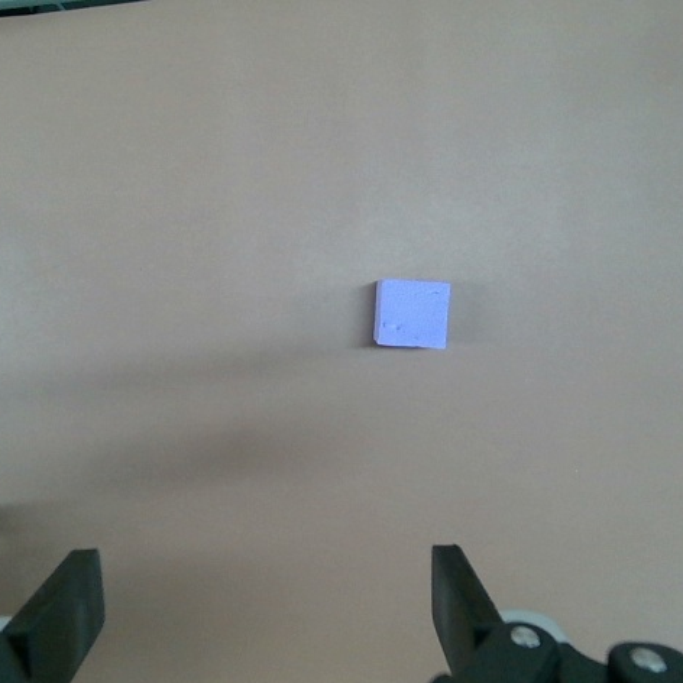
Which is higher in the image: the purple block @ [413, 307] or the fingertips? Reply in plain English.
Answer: In the image, the purple block @ [413, 307] appears higher than the fingertips.
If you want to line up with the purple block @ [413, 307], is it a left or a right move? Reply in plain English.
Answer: With the gripper as reference, the purple block @ [413, 307] sits to the right.
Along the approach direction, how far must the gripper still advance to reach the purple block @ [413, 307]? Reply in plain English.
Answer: Measured along the approach axis, the fingertips are short of the purple block @ [413, 307] by 33.8 cm.
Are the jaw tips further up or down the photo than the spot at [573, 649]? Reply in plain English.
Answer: In the photo, the jaw tips appear further up.
